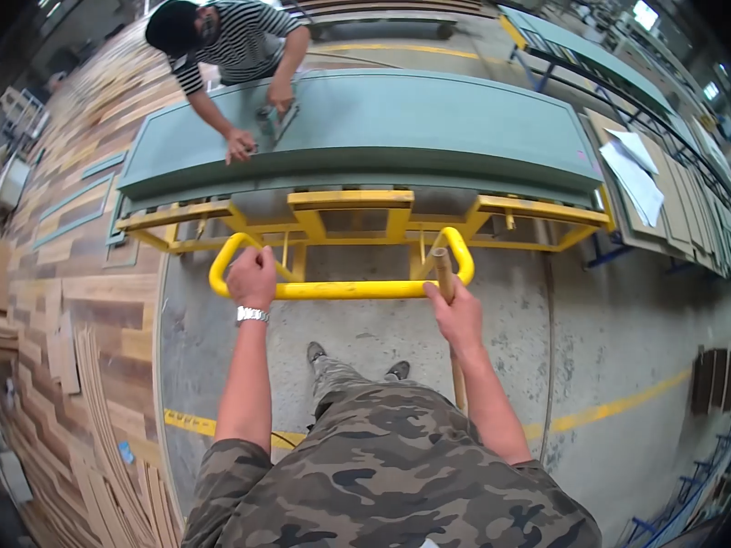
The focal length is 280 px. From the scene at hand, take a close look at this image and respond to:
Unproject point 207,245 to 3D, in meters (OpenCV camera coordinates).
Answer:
(-0.965, -0.185, 1.519)

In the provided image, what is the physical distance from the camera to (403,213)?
106.4 cm

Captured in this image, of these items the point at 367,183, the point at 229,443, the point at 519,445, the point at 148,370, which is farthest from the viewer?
the point at 148,370

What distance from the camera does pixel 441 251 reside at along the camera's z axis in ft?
1.481

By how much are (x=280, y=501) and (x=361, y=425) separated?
0.494ft

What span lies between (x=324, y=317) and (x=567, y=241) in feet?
4.504

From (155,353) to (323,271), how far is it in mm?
1230

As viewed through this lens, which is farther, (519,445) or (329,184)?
(329,184)

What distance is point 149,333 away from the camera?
54.87 inches

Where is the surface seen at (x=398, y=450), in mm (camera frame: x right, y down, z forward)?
(40, 202, 275)

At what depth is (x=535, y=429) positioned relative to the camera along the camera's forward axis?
125.2 centimetres

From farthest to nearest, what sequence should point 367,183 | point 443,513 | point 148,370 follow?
point 148,370
point 367,183
point 443,513

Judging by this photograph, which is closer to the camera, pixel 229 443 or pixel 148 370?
pixel 229 443

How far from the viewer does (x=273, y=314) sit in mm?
1439

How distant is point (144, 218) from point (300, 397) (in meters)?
1.188

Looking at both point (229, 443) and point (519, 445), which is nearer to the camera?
point (229, 443)

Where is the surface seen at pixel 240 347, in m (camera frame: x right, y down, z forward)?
(-0.211, 0.123, 0.428)

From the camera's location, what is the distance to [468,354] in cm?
43.0

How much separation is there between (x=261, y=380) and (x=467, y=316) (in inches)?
14.24

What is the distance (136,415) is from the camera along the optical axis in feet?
4.115

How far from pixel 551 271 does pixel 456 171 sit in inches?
39.11

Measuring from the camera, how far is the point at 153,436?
1.223 metres

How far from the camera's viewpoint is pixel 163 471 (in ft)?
3.788
